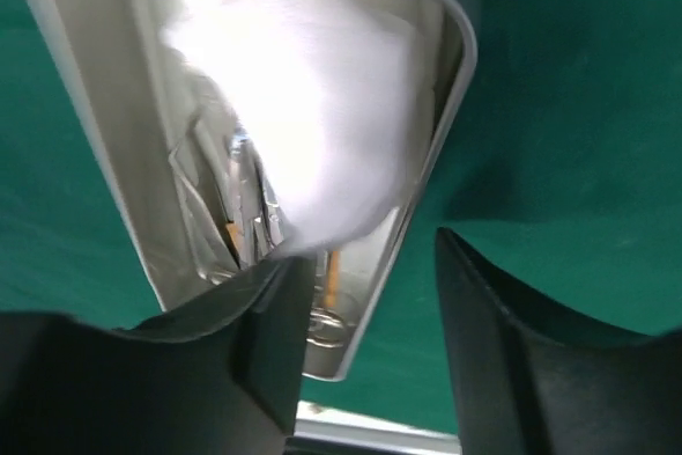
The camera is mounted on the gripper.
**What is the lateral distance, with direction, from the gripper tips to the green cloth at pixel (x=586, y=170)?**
Just about 60 millimeters to the right.

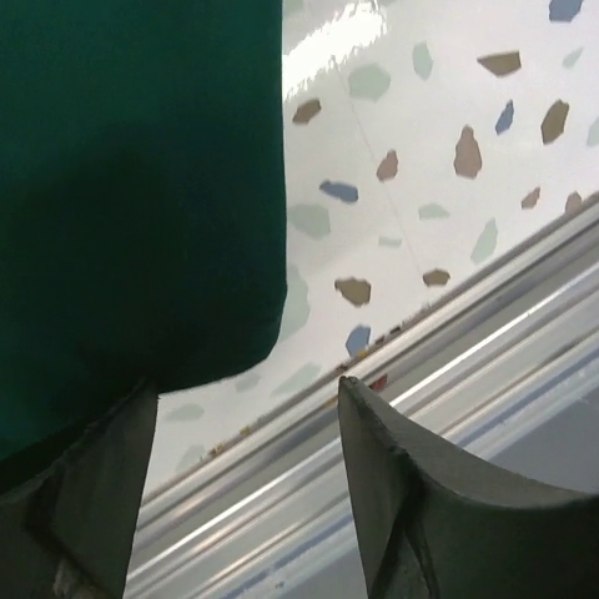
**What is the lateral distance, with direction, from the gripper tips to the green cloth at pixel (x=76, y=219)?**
Just about 48 millimeters to the left.

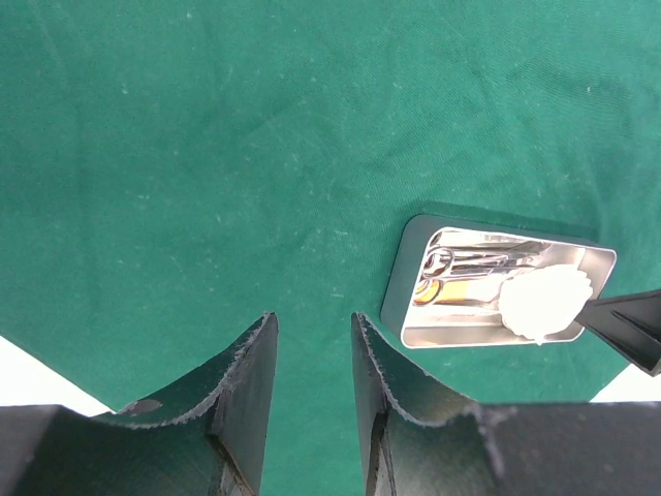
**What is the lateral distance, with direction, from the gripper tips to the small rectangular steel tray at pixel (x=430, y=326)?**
Just about 81 millimeters to the right.

